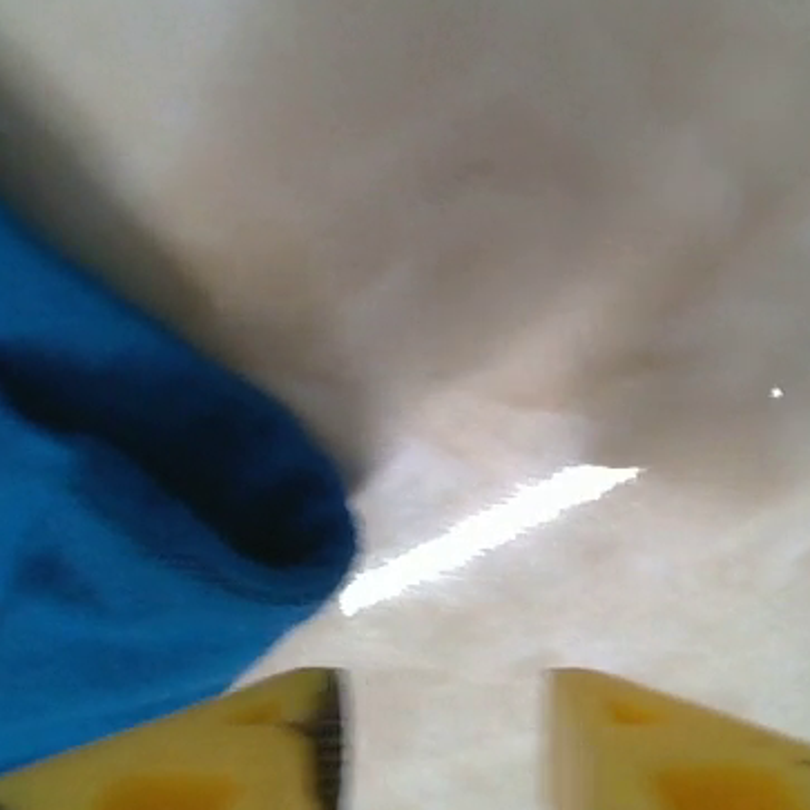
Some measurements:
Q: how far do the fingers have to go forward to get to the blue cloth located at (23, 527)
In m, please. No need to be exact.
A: 0.03 metres
